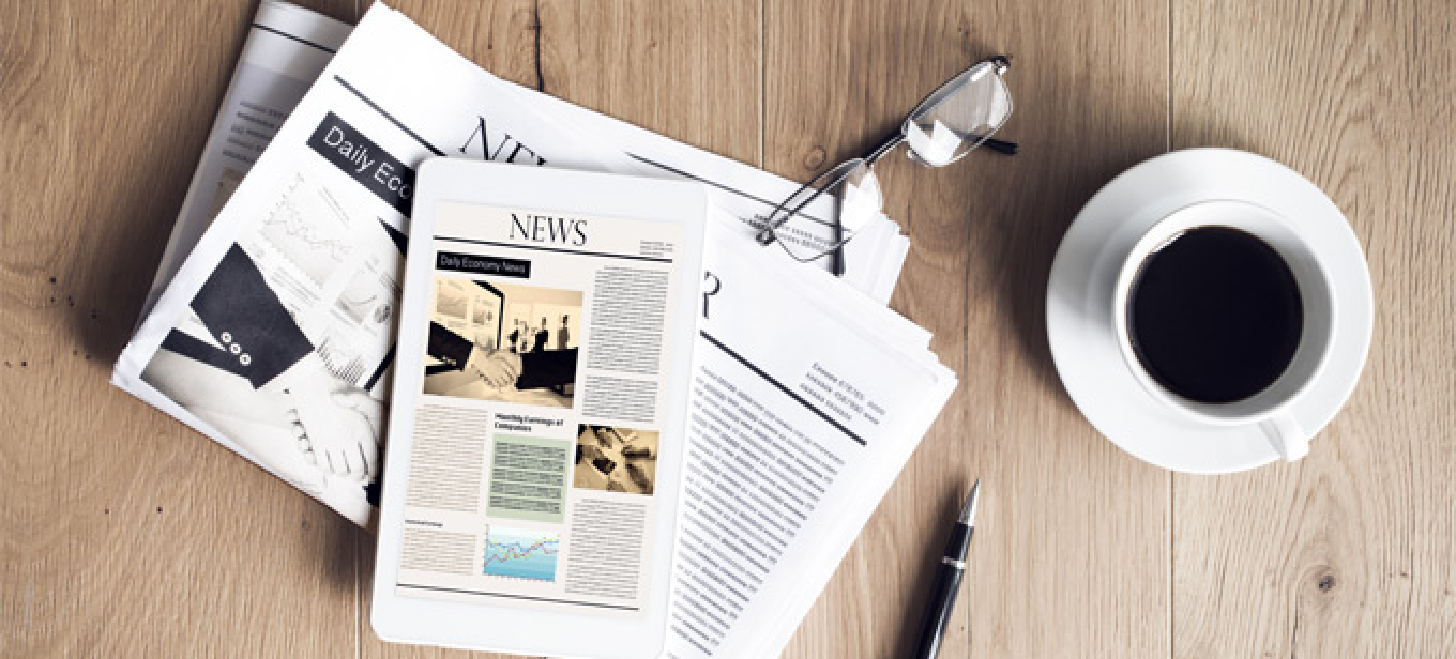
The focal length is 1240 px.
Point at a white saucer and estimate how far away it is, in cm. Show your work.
Position in the image: (1099, 277)
Opposite edges: (1073, 401), (1326, 200)
Size in the image = sqrt((1326 - 1073)^2 + (401 - 200)^2) = 323 px
Actual size: about 14.1 cm
Depth = focal length * actual size / size in the image = 1240 * 14.1 / 323 = 54.1 cm
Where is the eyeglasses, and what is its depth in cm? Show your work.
Position in the image: (928, 148)
Opposite edges: (765, 244), (1009, 67)
Size in the image = sqrt((1009 - 765)^2 + (244 - 67)^2) = 301 px
Actual size: about 13.6 cm
Depth = focal length * actual size / size in the image = 1240 * 13.6 / 301 = 56.0 cm
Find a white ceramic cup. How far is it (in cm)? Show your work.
Position in the image: (1309, 339)
Opposite edges: (1197, 204), (1296, 458)
Size in the image = sqrt((1296 - 1197)^2 + (458 - 204)^2) = 273 px
Actual size: about 11.2 cm
Depth = focal length * actual size / size in the image = 1240 * 11.2 / 273 = 50.9 cm
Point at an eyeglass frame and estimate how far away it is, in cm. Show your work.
Position in the image: (874, 159)
Opposite edges: (761, 244), (1009, 67)
Size in the image = sqrt((1009 - 761)^2 + (244 - 67)^2) = 305 px
Actual size: about 13.9 cm
Depth = focal length * actual size / size in the image = 1240 * 13.9 / 305 = 56.5 cm
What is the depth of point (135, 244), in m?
0.579
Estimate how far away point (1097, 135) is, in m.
0.564
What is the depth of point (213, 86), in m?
0.577
